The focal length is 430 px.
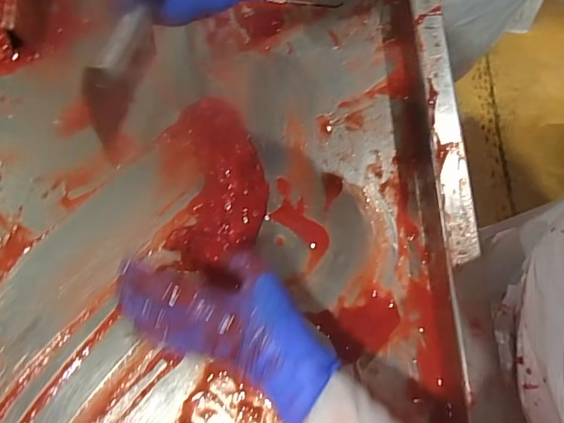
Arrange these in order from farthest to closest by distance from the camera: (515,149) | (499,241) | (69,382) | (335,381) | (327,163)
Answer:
(515,149)
(499,241)
(327,163)
(69,382)
(335,381)

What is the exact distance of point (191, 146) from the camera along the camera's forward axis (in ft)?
1.631

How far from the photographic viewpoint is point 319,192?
19.96 inches

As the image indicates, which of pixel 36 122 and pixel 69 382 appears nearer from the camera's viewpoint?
pixel 69 382

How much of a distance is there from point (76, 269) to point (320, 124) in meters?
0.335

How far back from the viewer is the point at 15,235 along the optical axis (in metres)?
0.481

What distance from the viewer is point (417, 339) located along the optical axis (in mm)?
461

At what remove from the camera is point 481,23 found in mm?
898

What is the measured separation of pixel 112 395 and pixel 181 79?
386mm

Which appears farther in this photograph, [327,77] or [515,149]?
[515,149]

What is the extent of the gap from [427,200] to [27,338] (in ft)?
1.548

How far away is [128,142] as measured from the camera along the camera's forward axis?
50.4cm

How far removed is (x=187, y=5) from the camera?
1.176 ft

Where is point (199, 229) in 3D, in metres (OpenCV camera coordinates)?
(-0.093, 0.020, 0.475)

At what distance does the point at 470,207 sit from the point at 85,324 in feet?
1.428

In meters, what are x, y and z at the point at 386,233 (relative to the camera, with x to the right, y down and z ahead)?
(0.119, 0.025, 0.497)

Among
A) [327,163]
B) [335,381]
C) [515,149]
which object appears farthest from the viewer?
[515,149]

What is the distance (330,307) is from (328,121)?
0.744ft

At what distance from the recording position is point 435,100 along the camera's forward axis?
0.505 meters

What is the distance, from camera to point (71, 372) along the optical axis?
438 mm

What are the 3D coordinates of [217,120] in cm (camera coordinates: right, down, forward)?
(-7.6, -10.7, 49.8)

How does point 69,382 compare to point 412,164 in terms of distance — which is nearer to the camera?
point 69,382

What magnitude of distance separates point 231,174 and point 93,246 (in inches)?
7.11
